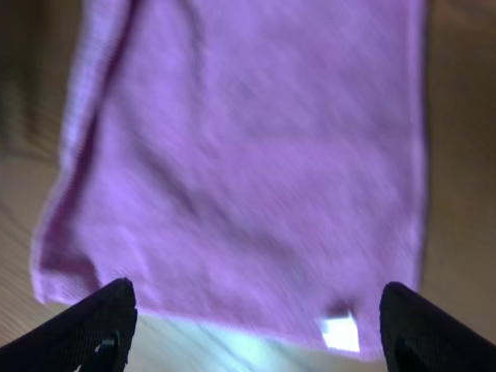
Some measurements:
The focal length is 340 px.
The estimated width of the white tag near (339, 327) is 2 centimetres.
